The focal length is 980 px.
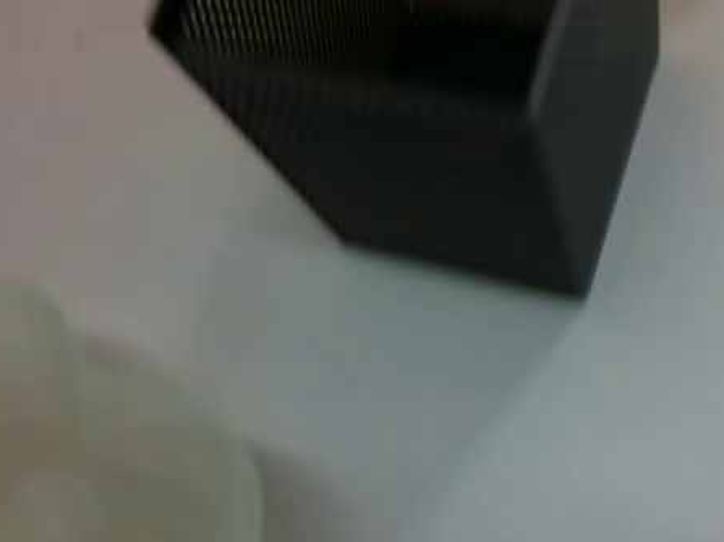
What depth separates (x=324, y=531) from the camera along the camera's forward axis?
25.3cm

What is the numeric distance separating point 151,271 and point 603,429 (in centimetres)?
13.7

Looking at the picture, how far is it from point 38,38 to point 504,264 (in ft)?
0.60

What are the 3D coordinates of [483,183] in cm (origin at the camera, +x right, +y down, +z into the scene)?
(2.4, -1.7, 19.3)

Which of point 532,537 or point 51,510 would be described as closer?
point 532,537

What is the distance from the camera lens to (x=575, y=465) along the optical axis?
23.9 centimetres

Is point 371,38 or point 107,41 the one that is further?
point 107,41

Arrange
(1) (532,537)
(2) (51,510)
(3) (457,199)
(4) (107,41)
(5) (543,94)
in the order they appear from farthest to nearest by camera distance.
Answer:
(4) (107,41)
(2) (51,510)
(1) (532,537)
(3) (457,199)
(5) (543,94)

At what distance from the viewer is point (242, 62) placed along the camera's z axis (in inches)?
7.08

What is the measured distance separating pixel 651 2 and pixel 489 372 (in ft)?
0.32

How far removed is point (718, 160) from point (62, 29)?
0.21 metres

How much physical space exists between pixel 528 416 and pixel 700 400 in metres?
0.04

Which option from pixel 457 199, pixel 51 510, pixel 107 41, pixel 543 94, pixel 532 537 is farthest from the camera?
pixel 107 41

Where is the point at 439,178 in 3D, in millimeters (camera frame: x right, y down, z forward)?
(16, -19, 198)

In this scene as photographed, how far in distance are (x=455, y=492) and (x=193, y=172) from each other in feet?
0.41

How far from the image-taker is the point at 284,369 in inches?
10.61

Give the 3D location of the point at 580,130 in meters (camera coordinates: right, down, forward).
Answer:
(0.043, -0.028, 0.194)

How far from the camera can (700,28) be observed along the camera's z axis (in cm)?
26.4

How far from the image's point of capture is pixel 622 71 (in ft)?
0.73

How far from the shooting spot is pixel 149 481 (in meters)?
0.25

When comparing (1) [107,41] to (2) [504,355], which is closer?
(2) [504,355]

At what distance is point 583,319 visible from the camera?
0.25 m

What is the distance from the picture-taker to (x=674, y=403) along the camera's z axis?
0.24m
